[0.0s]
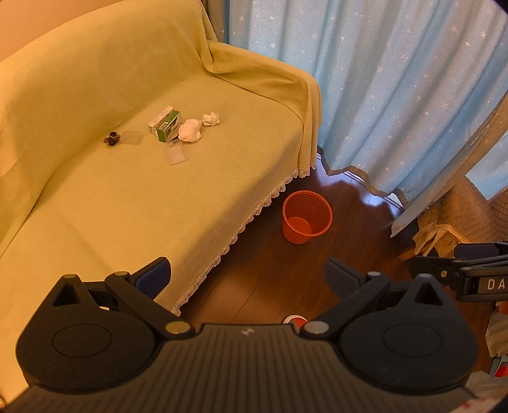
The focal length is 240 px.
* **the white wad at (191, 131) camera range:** 73 cm
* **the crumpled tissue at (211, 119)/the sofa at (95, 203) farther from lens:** the crumpled tissue
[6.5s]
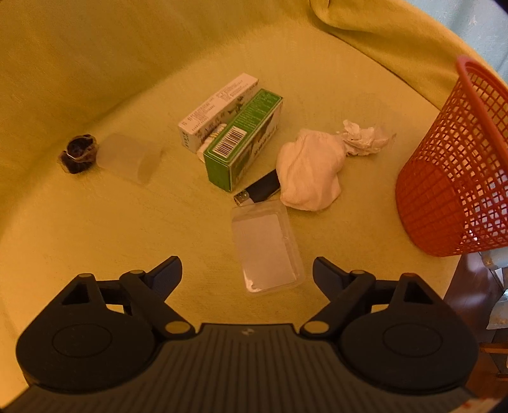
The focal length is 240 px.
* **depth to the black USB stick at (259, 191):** 25 cm
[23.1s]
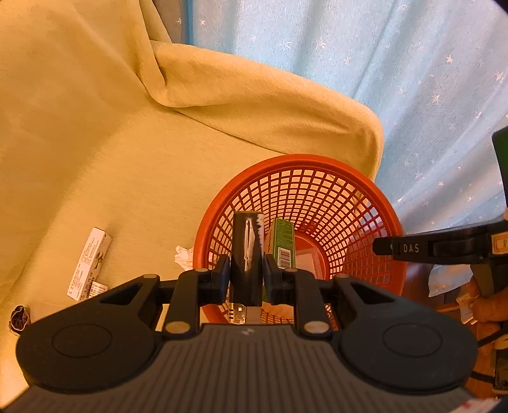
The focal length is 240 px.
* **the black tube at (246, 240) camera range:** 14 cm
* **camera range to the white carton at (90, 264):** 29 cm
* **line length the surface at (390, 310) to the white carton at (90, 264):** 38 cm
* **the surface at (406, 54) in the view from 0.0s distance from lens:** 53 cm
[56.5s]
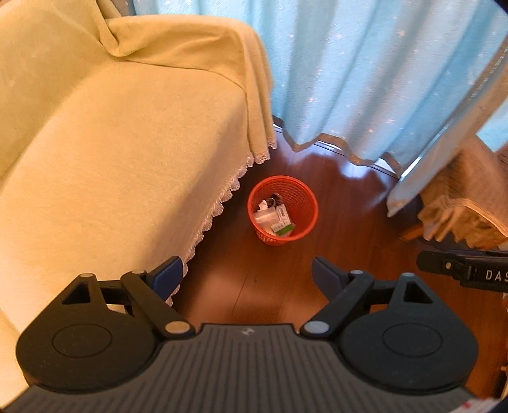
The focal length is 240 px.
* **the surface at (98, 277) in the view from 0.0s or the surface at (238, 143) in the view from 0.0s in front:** the surface at (98, 277) in the view from 0.0s
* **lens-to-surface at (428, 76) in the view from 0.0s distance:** 53 cm
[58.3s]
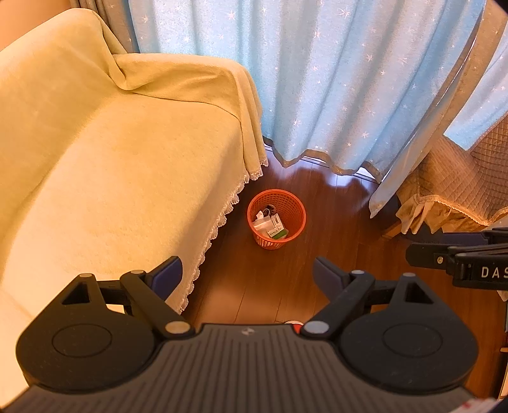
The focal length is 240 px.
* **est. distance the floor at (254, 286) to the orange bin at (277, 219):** 28 cm
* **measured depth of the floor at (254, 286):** 87 cm
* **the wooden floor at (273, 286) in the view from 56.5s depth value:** 76 cm
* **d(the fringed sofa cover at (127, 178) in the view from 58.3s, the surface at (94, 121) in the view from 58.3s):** 37 cm
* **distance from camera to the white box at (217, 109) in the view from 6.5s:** 25 cm
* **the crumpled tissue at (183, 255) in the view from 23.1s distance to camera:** 35 cm
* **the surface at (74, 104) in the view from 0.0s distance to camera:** 55 cm
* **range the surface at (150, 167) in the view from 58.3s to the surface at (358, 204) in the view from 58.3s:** 90 cm
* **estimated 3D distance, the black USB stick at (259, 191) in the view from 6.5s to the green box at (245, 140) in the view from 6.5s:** 6 cm
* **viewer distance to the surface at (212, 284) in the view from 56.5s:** 75 cm
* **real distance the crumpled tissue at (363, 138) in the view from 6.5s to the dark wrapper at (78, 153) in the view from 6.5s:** 35 cm
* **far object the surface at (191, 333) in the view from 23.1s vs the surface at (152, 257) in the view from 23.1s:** the surface at (152, 257) in the view from 23.1s
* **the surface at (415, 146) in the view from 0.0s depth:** 77 cm
